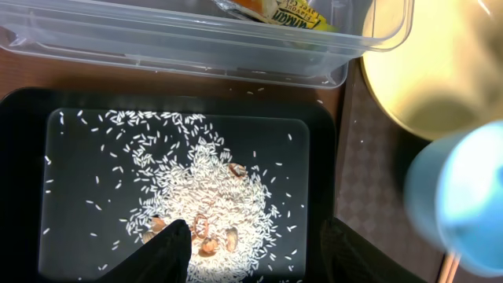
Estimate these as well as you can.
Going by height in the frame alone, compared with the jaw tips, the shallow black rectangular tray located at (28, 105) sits higher.
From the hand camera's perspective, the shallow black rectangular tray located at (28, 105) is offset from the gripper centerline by 0.8 centimetres up.
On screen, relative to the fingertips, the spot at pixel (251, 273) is lower.
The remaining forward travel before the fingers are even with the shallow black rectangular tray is 12.9 centimetres.
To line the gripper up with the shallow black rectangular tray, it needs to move 18.5 centimetres to the left.
